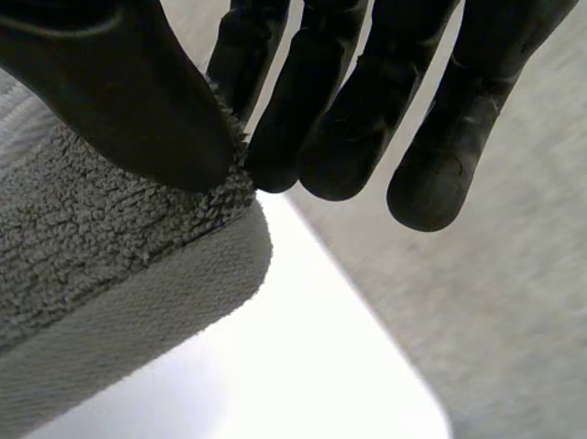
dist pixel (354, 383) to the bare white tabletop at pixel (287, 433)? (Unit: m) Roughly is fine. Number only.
0.14
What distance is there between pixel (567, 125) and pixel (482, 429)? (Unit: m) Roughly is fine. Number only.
0.42
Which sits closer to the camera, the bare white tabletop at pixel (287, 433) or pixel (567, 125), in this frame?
bare white tabletop at pixel (287, 433)
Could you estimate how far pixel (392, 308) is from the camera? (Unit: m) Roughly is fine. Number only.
0.70
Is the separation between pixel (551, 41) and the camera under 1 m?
yes
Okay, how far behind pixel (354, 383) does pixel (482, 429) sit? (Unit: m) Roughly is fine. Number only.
0.11
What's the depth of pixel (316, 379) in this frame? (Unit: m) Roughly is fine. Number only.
0.53
